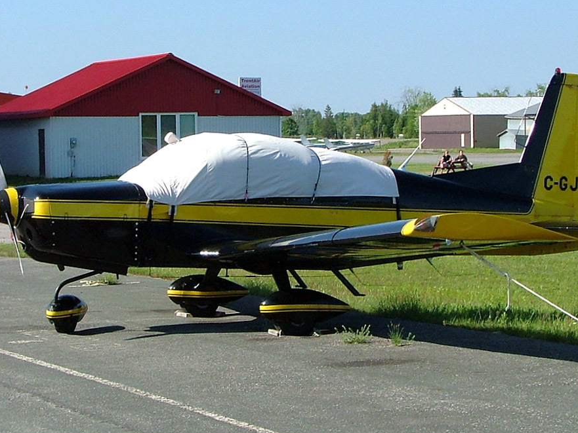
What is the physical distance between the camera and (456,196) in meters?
10.2

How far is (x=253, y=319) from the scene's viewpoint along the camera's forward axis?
399 inches

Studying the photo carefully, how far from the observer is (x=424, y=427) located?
580 centimetres

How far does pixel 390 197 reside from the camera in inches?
390

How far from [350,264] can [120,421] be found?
4209mm

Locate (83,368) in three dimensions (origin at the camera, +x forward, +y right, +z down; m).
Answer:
(7.56, -1.71, 1.26)

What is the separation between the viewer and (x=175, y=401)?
644 centimetres

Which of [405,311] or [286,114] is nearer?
[405,311]

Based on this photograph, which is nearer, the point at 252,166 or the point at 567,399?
the point at 567,399

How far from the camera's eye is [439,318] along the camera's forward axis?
980 cm

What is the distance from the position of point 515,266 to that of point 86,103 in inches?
995

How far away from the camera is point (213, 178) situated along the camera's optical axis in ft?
30.5

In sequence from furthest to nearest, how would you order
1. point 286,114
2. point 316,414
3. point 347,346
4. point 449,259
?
point 286,114 → point 449,259 → point 347,346 → point 316,414

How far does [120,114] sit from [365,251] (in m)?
29.9

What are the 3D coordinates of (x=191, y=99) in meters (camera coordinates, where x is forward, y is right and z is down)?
(37.74, -4.08, -4.91)

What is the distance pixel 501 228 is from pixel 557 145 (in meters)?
4.11

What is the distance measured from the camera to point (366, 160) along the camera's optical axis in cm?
1043

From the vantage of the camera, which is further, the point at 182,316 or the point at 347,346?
the point at 182,316

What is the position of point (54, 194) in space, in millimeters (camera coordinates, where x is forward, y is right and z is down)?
(8943, -2311, -213)

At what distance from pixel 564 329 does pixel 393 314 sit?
75.9 inches

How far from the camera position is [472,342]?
8.68 m

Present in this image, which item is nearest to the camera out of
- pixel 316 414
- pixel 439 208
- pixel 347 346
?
pixel 316 414

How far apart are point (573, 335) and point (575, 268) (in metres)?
5.94
